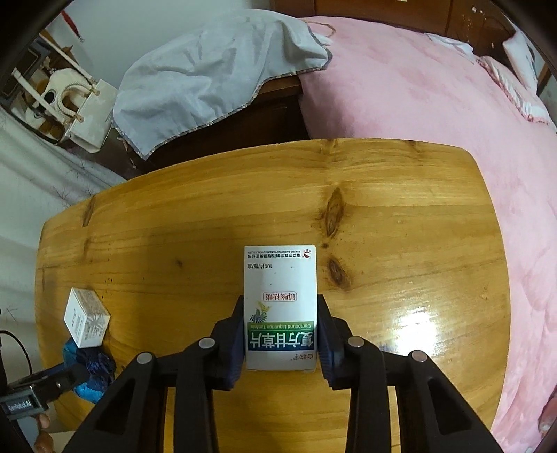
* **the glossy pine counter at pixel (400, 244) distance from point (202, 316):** 14 centimetres.
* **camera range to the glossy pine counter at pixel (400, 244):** 13 centimetres.
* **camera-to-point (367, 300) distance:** 12 centimetres.
